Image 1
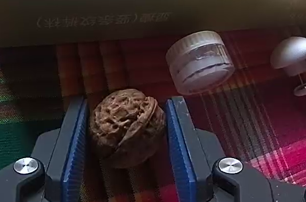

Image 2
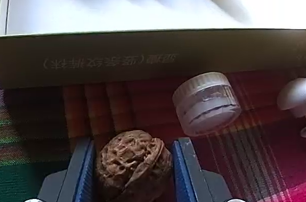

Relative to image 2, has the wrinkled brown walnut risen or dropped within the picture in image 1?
risen
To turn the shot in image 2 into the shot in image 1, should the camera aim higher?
no
